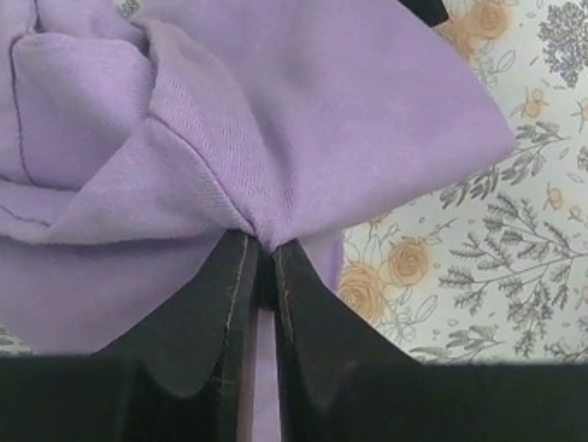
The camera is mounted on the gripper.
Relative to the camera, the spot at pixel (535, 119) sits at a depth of 455mm.
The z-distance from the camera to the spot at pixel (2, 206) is 142mm.
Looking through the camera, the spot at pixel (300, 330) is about 89mm away.
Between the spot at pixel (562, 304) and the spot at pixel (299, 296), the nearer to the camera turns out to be the spot at pixel (299, 296).
